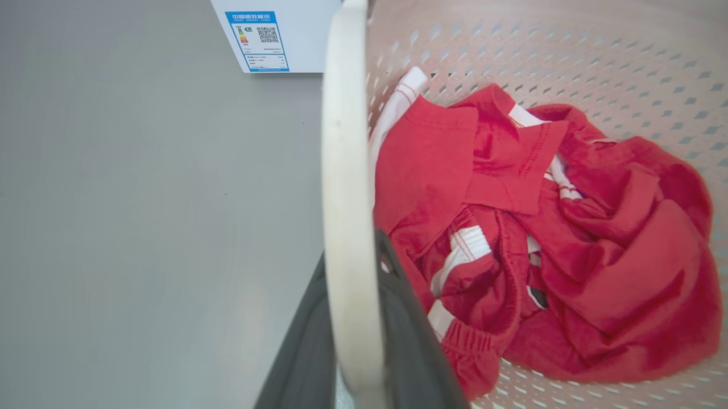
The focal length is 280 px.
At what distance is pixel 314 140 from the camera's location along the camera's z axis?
0.799 feet

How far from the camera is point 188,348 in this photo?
200mm

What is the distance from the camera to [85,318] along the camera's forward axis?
19.3cm

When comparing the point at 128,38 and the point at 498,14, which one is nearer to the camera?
the point at 498,14

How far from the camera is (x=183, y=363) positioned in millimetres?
198

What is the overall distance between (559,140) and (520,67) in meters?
0.066

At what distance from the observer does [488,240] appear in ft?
0.651

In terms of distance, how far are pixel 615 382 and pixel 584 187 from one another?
0.470ft

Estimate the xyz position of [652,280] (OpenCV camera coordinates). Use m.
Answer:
(0.198, 0.043, 0.179)

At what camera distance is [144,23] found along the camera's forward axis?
0.238 m

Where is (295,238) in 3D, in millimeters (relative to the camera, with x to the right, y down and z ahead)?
(-55, 17, 226)

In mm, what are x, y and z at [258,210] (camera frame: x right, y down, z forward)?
(-85, -6, 226)

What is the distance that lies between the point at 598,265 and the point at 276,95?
284 mm

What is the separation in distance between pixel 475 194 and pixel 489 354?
0.354 ft

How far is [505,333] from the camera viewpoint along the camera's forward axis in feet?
0.578

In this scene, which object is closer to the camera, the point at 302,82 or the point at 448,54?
the point at 448,54

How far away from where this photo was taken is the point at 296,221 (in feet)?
0.750

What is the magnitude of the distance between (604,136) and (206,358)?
38.2 centimetres

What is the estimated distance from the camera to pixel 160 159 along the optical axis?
0.219 meters

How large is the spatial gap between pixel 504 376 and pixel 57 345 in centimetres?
32.6

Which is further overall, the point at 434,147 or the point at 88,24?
the point at 88,24
